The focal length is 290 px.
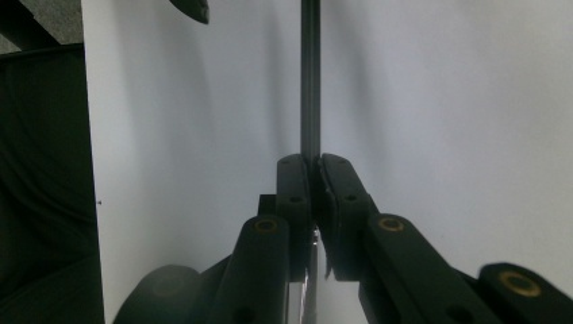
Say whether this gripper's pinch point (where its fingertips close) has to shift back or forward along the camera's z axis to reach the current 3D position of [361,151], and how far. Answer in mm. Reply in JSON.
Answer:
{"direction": "forward", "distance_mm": 44}

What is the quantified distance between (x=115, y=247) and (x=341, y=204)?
0.460 ft

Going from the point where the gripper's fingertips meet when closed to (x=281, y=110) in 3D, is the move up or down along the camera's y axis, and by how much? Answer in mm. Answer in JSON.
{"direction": "up", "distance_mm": 35}

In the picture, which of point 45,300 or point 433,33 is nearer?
point 433,33

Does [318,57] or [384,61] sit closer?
[318,57]

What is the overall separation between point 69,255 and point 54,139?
0.350 feet

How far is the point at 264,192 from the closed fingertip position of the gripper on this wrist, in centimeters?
4.9

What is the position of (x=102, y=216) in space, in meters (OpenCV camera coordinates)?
(-0.101, 0.030, 0.160)

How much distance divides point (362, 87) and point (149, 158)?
124 mm

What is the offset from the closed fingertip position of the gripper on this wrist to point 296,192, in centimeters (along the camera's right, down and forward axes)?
(-0.6, 0.2, -3.5)

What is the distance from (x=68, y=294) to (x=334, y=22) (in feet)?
1.017

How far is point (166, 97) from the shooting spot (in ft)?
0.546

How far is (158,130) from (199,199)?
4.6cm

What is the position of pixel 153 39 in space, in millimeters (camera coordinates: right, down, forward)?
(-78, -71, 171)

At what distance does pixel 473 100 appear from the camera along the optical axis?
15.7cm

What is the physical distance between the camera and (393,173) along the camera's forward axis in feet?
0.507

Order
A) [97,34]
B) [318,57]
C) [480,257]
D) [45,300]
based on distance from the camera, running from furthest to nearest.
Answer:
[45,300] → [97,34] → [480,257] → [318,57]

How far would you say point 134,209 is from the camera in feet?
0.523

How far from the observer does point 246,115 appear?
163mm

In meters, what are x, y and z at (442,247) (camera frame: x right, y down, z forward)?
(0.080, 0.044, 0.149)

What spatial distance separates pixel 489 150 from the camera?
153 millimetres

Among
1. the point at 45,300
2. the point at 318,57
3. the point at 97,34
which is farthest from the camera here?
the point at 45,300

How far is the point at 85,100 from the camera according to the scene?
27.1 centimetres

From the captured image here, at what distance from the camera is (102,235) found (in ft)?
0.519

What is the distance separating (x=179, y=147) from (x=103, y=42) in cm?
8.1

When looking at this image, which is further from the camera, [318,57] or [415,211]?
[415,211]

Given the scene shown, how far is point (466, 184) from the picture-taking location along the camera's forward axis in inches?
5.97
